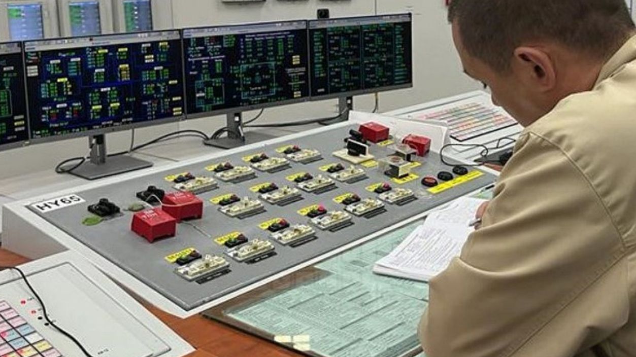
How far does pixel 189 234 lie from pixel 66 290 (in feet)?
1.07

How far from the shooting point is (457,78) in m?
4.96

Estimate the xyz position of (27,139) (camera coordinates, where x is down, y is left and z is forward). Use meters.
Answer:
(-0.13, 0.96, 2.78)

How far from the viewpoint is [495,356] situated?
108cm

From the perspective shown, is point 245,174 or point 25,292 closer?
point 25,292

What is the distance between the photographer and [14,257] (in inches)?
70.0

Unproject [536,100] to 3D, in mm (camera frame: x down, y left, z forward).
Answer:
(-112, -315, 1172)

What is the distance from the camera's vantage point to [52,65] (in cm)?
277

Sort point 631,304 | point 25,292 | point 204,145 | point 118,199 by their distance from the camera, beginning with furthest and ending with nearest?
point 204,145 > point 118,199 > point 25,292 > point 631,304

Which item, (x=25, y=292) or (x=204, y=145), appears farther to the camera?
(x=204, y=145)

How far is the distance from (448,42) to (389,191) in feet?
10.2

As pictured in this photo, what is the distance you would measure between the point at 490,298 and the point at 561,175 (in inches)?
7.3

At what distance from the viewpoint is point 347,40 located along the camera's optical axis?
3.52 m

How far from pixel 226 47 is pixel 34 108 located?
2.53 feet

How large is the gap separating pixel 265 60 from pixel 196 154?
49 centimetres

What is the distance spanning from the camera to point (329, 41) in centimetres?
347

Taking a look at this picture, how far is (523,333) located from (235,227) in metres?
0.82

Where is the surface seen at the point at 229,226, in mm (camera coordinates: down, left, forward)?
(102, 185, 1749)

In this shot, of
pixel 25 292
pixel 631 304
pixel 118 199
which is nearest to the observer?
pixel 631 304

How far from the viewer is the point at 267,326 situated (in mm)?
1364

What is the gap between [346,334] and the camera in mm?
1328

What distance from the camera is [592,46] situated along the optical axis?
3.66 feet

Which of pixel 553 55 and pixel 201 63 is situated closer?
pixel 553 55
